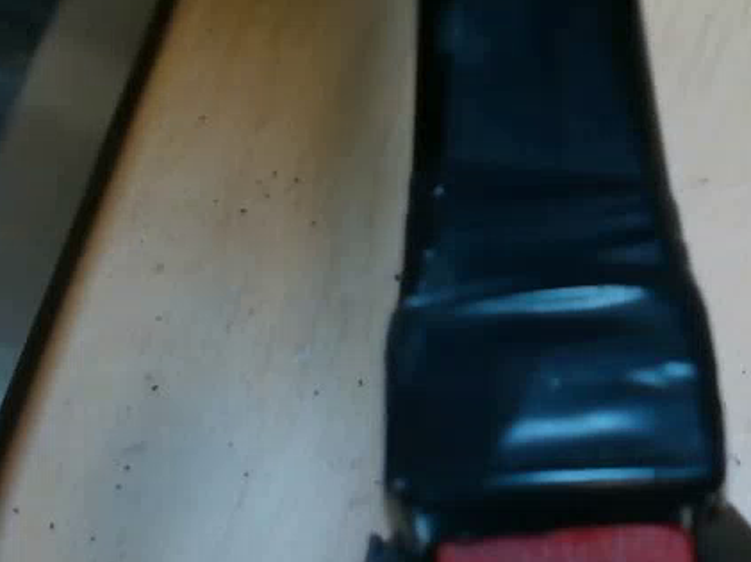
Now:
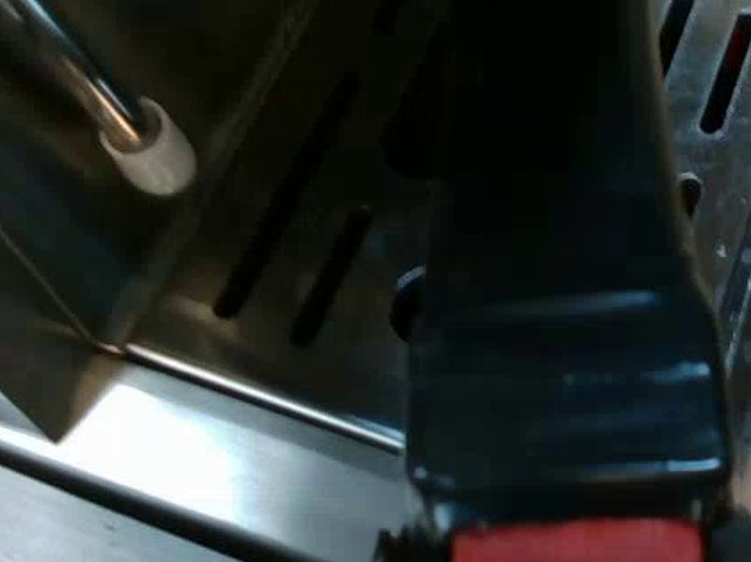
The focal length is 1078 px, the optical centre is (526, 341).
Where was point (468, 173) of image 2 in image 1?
moved
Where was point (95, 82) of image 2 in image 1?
out of view
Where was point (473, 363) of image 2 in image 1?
moved
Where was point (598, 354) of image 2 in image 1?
moved
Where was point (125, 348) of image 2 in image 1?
out of view
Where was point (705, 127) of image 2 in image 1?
out of view
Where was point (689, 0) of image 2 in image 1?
out of view
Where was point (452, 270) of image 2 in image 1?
moved
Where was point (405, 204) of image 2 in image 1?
out of view
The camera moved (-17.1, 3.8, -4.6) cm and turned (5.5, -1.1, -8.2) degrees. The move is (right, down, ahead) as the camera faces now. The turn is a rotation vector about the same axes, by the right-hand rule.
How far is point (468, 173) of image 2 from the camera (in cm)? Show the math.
Match in image 1: it moved, so can't triangulate
Estimated depth ≈ 9.6 cm
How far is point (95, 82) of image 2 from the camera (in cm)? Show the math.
Match in image 1: out of view, so can't triangulate
Estimated depth ≈ 17.3 cm
